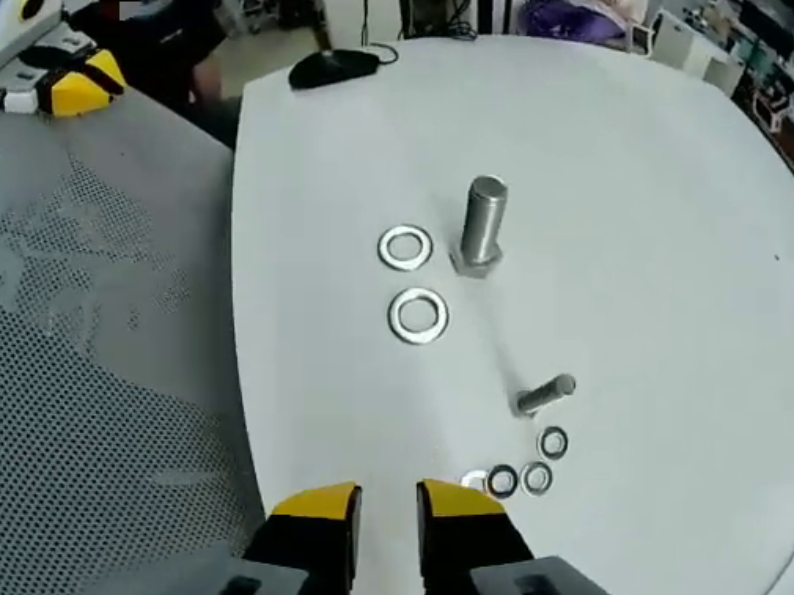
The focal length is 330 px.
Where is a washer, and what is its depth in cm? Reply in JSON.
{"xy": [414, 232], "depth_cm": 21.9}
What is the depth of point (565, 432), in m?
0.16
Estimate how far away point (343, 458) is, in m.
0.18
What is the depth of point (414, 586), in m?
0.15
